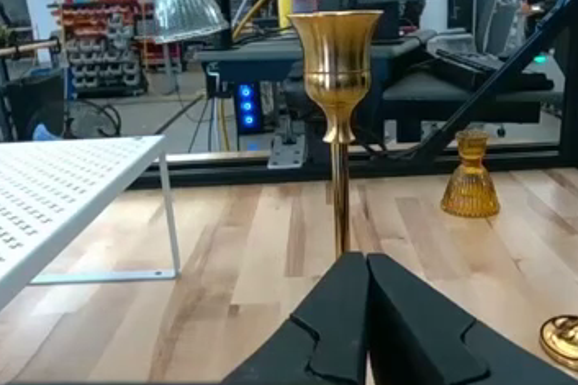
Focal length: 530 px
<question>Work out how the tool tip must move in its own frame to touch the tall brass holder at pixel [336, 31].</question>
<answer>left: 0.004m, then up: 0.042m, then forward: 0.081m</answer>
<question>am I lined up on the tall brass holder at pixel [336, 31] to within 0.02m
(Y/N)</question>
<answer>N</answer>
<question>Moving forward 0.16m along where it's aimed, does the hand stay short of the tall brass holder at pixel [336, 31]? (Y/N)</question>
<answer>N</answer>
